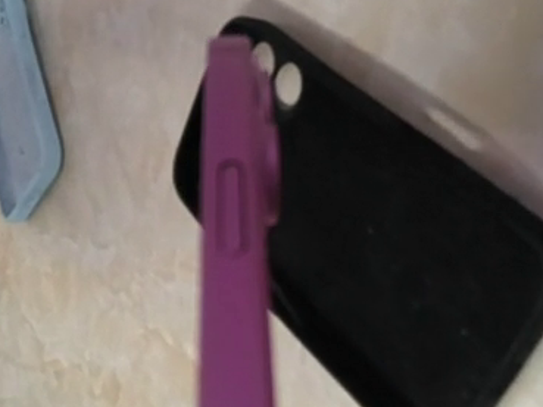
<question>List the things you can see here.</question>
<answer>Black phone case, purple case seen edge-on, part of a light blue case, pale marbled surface</answer>
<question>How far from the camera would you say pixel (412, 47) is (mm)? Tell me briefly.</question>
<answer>Pixel (412, 47) sits 214 millimetres from the camera.</answer>
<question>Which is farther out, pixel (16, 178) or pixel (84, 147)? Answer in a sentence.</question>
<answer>Of pixel (16, 178) and pixel (84, 147), the camera is farther from pixel (16, 178).</answer>
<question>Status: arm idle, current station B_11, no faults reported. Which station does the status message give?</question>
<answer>Station B_11</answer>
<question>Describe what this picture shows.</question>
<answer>A purple item seen edge-on is in front of a black phone case lying on a pale, marbled surface, with part of a light blue case at the left.</answer>
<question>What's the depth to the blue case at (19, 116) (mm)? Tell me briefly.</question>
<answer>The depth at the blue case at (19, 116) is 425 millimetres.</answer>
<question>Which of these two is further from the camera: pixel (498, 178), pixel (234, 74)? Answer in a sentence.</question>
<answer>When pixel (498, 178) and pixel (234, 74) are compared by camera distance, the farther is pixel (498, 178).</answer>
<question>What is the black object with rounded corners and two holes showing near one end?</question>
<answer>It looks like a phone case.</answer>
